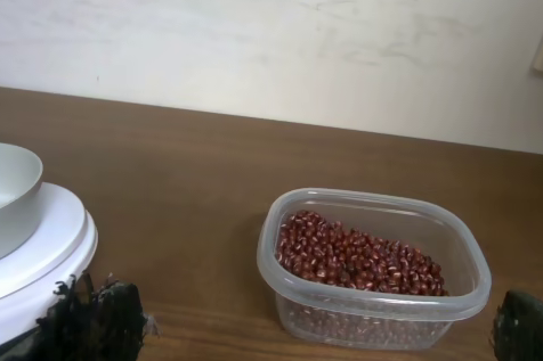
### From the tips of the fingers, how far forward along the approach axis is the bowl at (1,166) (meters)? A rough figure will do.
Still 0.19 m.

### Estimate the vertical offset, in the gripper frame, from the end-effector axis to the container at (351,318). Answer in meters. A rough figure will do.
It's 0.12 m down in the gripper's frame.

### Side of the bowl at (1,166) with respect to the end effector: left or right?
Easy: left.

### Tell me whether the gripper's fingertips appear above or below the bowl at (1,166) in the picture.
In the picture, the gripper's fingertips are below the bowl at (1,166).

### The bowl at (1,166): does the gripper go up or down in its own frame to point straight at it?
The gripper should go down.

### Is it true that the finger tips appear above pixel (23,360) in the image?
Yes.

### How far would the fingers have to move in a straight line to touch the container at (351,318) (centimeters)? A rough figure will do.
Roughly 16 cm.

